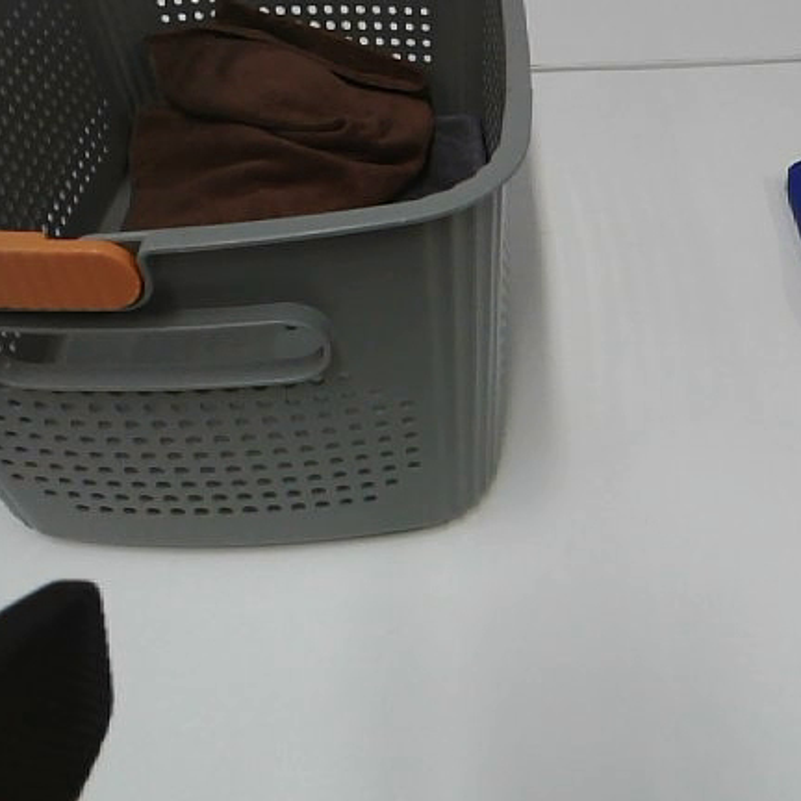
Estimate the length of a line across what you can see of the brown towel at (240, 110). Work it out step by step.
Actual span: about 17.0 cm
Edge pixels: (135, 119), (429, 96)
Apparent span = sqrt((429 - 135)^2 + (119 - 96)^2) = 295 px
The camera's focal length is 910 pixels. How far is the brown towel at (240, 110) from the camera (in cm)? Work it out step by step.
Distance from the camera = focal length * actual span / apparent span = 910 * 17.0 / 295 = 52.4 cm
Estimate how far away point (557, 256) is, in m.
0.504
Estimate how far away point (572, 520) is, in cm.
39.7
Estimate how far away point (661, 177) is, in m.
0.545
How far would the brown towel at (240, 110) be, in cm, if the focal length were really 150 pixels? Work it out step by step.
Distance from the camera = focal length * actual span / apparent span = 150 * 17.0 / 295 = 8.6 cm
